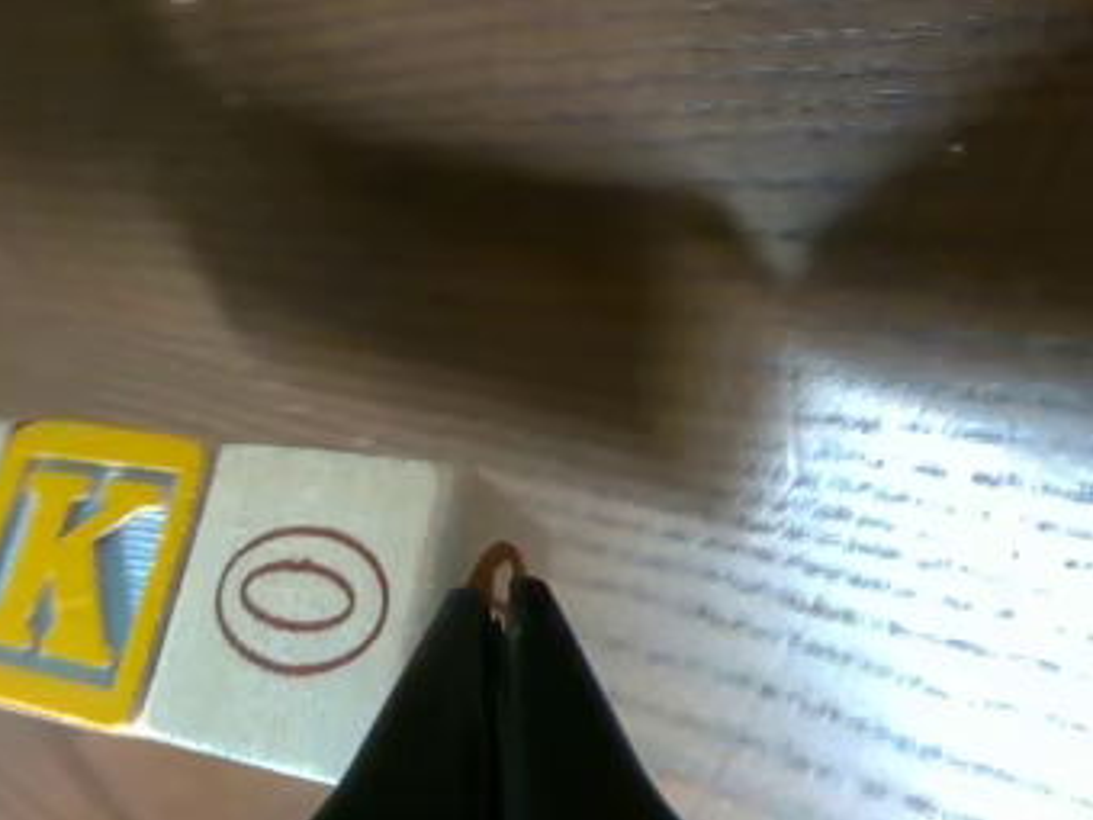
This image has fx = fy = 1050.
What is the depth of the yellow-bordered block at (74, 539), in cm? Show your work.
True size ≈ 2.9 cm
Opposite edges: (24, 708), (108, 428)
Size in pixels = √((108 − 24)² + (708 − 428)²) = 292 px
Distance = focal length × true size ÷ size in pixels = 1050 × 2.9 ÷ 292 = 10.4 cm
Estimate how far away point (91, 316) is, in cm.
21.0
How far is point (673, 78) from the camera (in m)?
0.12
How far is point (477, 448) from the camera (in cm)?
15.4
